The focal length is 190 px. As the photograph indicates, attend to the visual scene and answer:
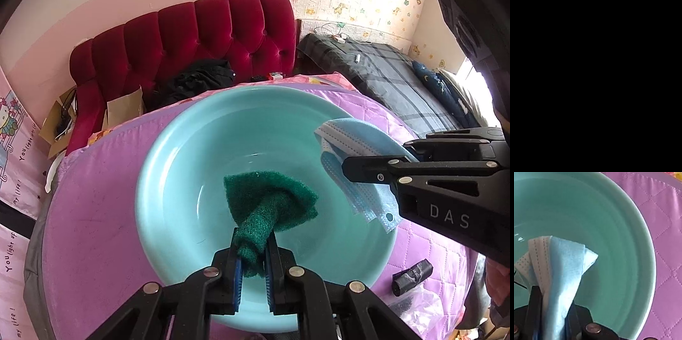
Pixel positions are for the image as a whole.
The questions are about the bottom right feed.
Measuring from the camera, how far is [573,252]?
11.7cm

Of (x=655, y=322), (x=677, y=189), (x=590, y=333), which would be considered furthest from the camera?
(x=677, y=189)

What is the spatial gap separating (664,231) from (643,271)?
147mm

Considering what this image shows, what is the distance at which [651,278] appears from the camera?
0.563 ft

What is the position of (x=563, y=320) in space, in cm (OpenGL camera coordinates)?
(-1.7, -3.4, -9.5)

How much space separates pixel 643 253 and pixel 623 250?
0.03 metres

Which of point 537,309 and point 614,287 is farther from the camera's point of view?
point 614,287

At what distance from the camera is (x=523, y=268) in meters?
0.12

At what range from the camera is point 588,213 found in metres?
0.24

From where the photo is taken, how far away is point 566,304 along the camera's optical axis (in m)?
0.10

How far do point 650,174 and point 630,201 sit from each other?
185 mm

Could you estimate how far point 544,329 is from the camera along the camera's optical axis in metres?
0.09

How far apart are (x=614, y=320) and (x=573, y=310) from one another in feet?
0.30

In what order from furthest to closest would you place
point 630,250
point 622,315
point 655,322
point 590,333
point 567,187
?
point 655,322 → point 567,187 → point 630,250 → point 622,315 → point 590,333

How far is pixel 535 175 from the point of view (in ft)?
0.73

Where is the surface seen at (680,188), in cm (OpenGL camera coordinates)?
(16.9, 12.4, -33.5)

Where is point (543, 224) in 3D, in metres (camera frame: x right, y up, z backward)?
(-0.080, 0.047, -0.268)

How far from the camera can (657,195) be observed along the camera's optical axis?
32.2cm

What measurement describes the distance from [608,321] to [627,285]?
41 millimetres

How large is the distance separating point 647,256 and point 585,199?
0.10m

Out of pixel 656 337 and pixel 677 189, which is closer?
pixel 656 337

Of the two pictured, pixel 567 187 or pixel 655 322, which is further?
pixel 655 322

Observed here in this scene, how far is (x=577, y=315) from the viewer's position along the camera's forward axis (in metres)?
0.10
